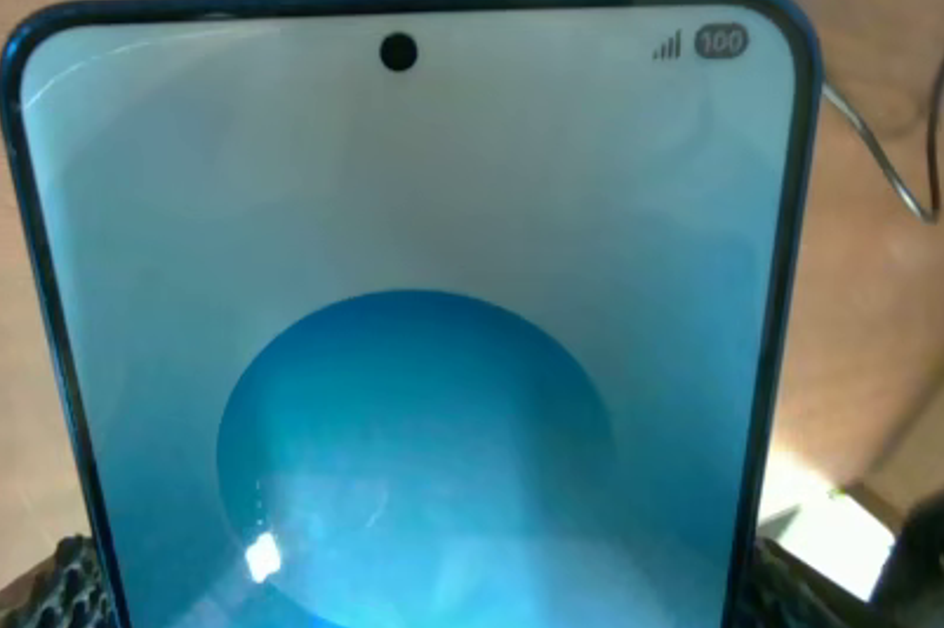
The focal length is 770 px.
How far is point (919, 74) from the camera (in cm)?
40.1
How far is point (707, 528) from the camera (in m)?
0.088
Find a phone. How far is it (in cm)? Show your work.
Location: (413, 208)
Edges: (57, 372), (780, 354)
Apparent size = sqrt((780 - 57)^2 + (372 - 354)^2) = 723 px
Real size: about 7.8 cm
Distance = focal length * real size / apparent size = 770 * 7.8 / 723 = 8.3 cm
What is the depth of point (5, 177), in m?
0.187
